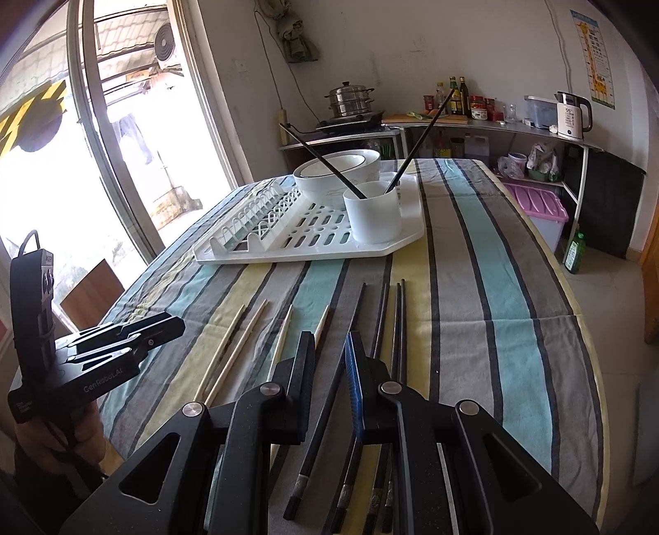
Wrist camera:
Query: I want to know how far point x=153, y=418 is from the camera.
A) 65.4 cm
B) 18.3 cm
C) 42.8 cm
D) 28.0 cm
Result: B
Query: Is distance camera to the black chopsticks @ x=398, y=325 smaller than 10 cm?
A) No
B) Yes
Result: A
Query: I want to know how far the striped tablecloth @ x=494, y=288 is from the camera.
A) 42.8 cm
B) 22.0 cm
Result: B
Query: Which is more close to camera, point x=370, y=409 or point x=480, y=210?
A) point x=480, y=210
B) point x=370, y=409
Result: B
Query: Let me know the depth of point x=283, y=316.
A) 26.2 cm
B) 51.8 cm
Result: A
